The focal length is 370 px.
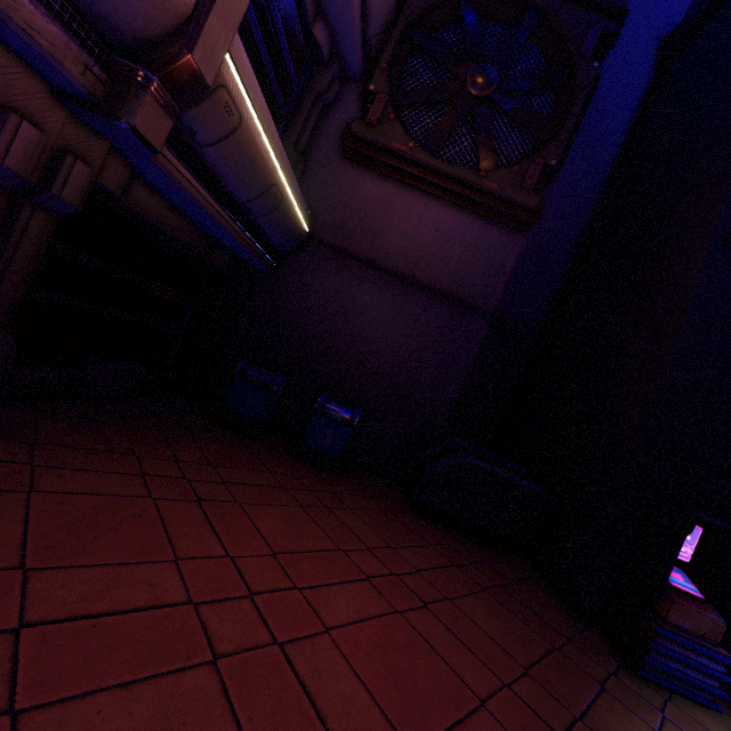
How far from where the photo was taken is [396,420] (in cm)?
786

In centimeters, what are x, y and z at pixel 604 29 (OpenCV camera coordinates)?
(460, -647, 703)

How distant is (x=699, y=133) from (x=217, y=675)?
10.7 metres

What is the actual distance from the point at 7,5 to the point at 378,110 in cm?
607

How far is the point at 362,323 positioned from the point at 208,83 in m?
5.10

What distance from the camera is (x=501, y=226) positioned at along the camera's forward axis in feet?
26.0

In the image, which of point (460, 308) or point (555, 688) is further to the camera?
point (460, 308)

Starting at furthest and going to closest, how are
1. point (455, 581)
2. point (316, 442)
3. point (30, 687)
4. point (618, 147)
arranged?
point (618, 147)
point (316, 442)
point (455, 581)
point (30, 687)

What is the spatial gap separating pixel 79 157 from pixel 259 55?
405 cm

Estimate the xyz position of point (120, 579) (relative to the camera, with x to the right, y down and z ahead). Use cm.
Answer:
(-159, 139, 238)

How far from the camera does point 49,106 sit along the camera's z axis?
2973 mm

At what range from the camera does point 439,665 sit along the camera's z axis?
9.43 feet

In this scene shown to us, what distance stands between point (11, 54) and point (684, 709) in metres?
8.32

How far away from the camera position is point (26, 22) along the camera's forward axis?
2.33 m

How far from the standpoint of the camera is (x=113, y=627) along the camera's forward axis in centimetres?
205

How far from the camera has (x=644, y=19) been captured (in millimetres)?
8766

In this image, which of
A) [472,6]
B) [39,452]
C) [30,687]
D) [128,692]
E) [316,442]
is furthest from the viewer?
[472,6]

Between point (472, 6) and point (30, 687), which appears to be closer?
point (30, 687)

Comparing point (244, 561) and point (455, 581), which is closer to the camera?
point (244, 561)

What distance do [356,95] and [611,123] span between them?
6.49 m

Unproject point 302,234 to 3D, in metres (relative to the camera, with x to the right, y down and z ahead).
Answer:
(-1.31, -2.71, 7.56)

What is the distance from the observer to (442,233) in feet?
26.1

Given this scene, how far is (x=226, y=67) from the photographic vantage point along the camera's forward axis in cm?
361
